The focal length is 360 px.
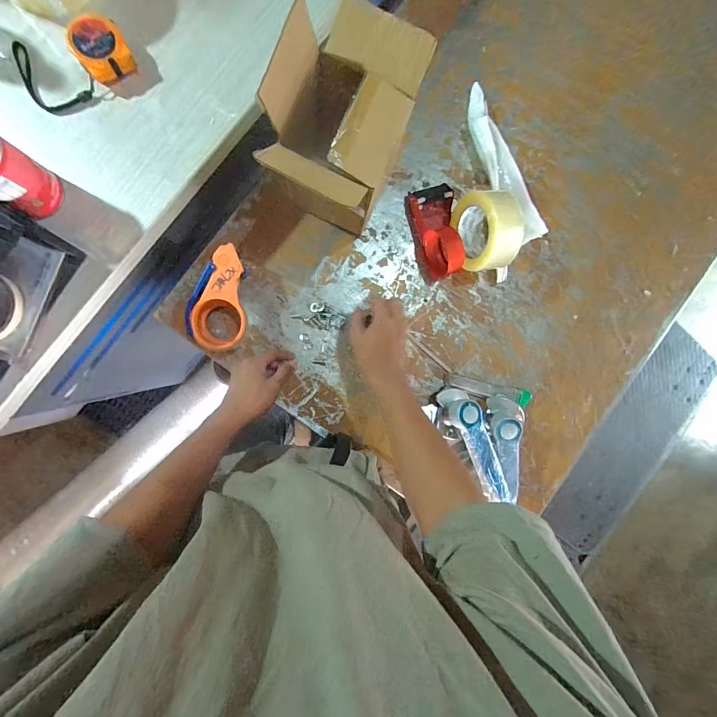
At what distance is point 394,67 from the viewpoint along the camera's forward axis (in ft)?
1.428

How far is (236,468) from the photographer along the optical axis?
506 mm

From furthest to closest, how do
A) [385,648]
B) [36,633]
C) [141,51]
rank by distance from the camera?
1. [141,51]
2. [36,633]
3. [385,648]

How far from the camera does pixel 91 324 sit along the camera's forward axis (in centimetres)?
52.6

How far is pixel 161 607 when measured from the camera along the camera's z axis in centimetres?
23.3

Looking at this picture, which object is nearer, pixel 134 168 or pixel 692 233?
pixel 134 168

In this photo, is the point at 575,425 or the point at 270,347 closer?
the point at 270,347

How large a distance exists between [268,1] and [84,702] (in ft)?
2.447

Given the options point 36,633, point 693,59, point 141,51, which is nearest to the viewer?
point 36,633

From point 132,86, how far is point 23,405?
0.466 meters

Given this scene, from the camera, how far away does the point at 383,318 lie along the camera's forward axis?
0.533 m

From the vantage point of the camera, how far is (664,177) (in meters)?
0.659

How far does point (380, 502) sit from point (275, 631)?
0.685ft

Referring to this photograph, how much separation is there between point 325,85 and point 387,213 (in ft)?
0.707

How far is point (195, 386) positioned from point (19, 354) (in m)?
0.737

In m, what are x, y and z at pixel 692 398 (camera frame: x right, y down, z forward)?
(1.185, 0.143, 1.280)

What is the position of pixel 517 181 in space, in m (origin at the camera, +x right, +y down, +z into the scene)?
(0.272, -0.303, 0.619)

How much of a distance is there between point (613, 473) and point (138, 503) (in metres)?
1.484

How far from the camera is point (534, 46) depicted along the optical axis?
2.070 ft

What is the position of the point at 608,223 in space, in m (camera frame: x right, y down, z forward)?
(0.464, -0.252, 0.671)

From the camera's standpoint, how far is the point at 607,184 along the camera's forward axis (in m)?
0.668

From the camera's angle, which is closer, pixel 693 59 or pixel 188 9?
pixel 188 9

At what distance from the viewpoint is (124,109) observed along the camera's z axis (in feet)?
1.598
